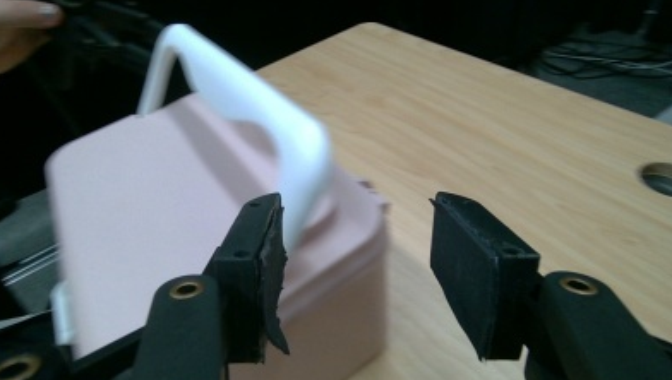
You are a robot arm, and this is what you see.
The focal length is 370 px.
1. Depth-wise, point (357, 156) or point (179, 139): which comes first?
point (179, 139)
2. how far away is point (516, 209) from the camera in this shot
Answer in m. Digits only.
0.360
3. distance from point (179, 139) to point (117, 226) (m)? Digits only.
0.082
4. is the camera less than 0.7 meters away from point (431, 312)
Reply YES or NO.
YES
